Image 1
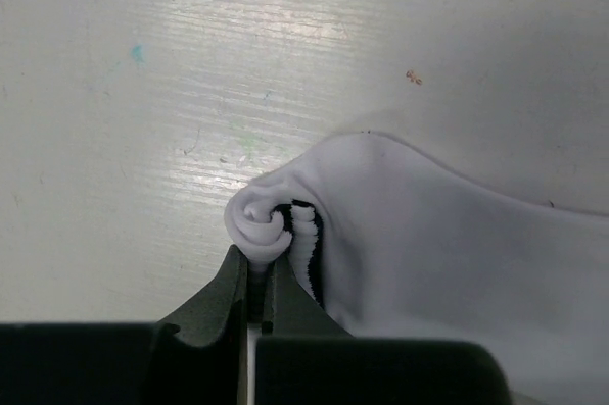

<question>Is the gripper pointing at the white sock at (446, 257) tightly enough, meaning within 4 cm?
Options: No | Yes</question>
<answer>No</answer>
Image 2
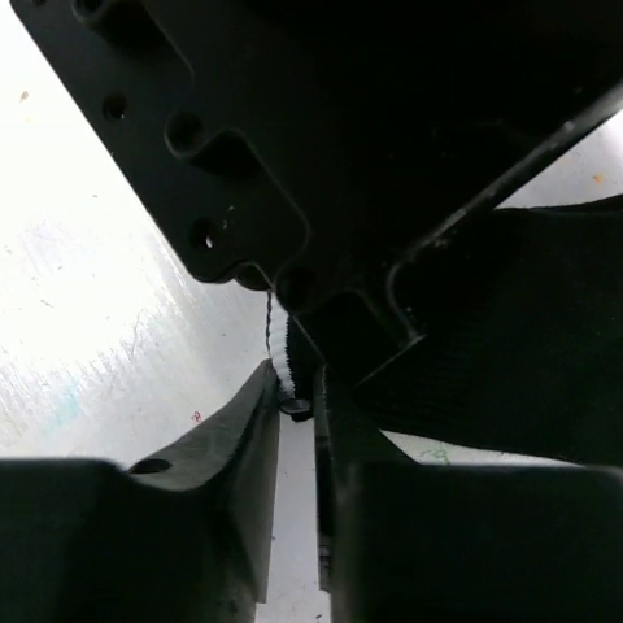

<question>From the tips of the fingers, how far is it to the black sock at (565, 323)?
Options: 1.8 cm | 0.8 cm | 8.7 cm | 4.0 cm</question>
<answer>8.7 cm</answer>
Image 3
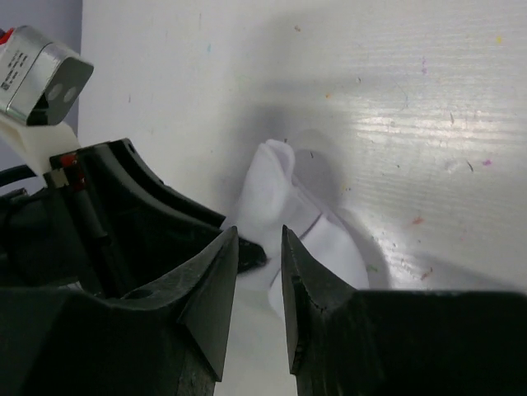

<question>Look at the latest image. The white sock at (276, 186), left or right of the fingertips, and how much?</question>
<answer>Right: 0.8 cm.</answer>
